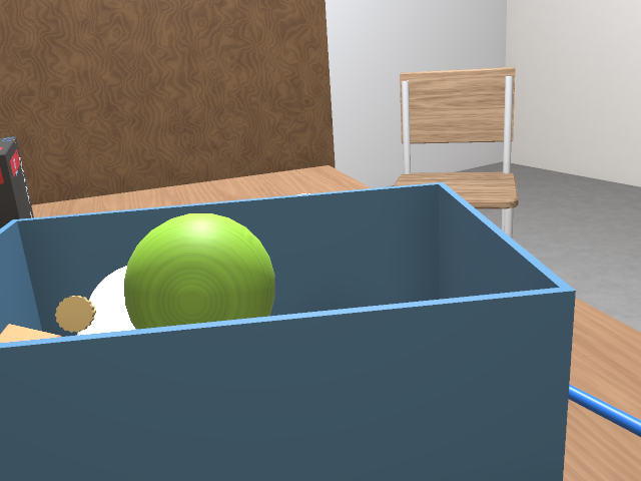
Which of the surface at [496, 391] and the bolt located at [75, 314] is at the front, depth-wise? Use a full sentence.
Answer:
The surface at [496, 391] and the bolt located at [75, 314] differ in depth, and the closer of them is the surface at [496, 391].
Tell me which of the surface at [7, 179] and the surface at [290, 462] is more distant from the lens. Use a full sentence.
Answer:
Between the surface at [7, 179] and the surface at [290, 462], the one lying at greater depth is the surface at [7, 179].
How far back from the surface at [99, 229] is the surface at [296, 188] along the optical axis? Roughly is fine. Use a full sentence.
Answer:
Compared with the surface at [99, 229], the surface at [296, 188] is farther from the lens by 21 in.
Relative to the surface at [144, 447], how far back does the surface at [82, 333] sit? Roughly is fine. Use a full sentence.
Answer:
The offset in depth of the surface at [82, 333] relative to the surface at [144, 447] is 4 in.
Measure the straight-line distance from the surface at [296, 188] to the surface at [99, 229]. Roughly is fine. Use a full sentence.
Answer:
In the real scene, the surface at [296, 188] and the surface at [99, 229] are separated by 22 in, point to point.
